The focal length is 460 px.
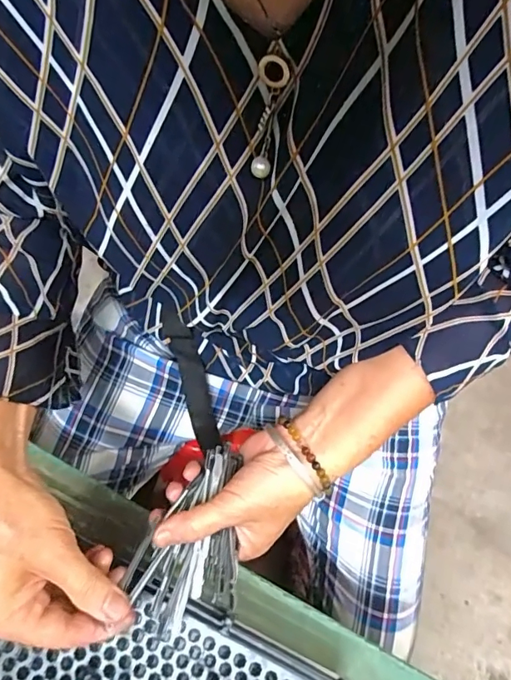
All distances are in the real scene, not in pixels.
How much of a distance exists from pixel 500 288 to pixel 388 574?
0.313 m

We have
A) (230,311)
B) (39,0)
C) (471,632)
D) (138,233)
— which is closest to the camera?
(39,0)

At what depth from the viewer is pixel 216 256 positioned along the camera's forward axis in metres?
0.293

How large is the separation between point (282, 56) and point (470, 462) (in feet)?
3.431

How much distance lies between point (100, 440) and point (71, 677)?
215mm

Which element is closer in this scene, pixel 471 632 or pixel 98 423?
pixel 98 423

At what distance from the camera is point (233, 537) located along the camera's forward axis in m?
0.318

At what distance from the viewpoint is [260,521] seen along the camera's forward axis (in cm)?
30.8

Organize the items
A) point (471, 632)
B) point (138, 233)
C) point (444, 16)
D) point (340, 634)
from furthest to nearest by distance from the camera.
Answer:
point (471, 632) → point (340, 634) → point (138, 233) → point (444, 16)

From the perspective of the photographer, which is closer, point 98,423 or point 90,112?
point 90,112

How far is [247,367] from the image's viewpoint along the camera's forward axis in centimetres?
41.2

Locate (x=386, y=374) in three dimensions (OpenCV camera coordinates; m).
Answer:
(0.091, 0.024, 0.322)

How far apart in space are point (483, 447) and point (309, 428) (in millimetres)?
883

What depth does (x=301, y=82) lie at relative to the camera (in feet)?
0.676

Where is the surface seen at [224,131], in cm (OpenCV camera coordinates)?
(-1.6, -10.4, 23.1)

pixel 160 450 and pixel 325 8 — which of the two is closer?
pixel 325 8

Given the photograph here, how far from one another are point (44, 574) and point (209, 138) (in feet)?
0.851

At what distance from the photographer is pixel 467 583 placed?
0.953 metres

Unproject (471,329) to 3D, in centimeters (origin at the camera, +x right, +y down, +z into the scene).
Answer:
(15.1, -0.7, 32.3)

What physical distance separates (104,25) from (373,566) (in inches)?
19.34

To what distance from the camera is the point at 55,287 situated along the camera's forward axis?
36.0cm

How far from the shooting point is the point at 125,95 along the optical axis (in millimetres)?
227

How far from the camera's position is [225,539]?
31.6 centimetres
